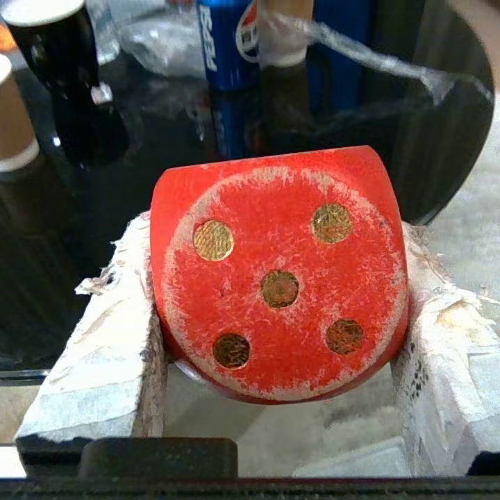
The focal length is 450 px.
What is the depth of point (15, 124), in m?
0.445
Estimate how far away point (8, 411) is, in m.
0.750
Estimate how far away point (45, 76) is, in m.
0.512
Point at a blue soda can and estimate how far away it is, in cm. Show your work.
Pixel: (223, 57)
Opposite edges: (203, 45), (257, 44)
Size in pixels = √((257 - 203)² + (45 - 44)²) = 54 px
Physical size ≈ 6.1 cm
Depth = focal length · physical size / size in pixels = 450 · 6.1 / 54 = 50.8 cm
